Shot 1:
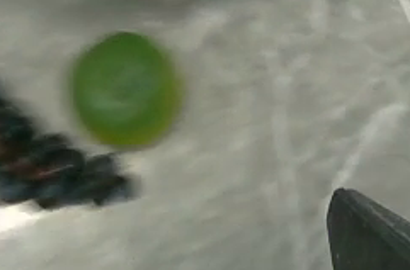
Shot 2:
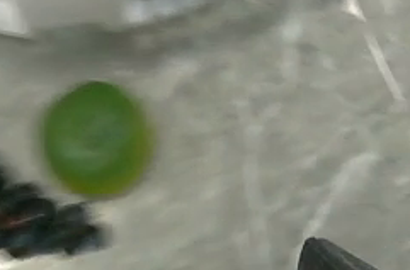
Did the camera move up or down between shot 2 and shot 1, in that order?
down
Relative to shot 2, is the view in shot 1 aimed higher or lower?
lower
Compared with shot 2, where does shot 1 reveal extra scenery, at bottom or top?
bottom
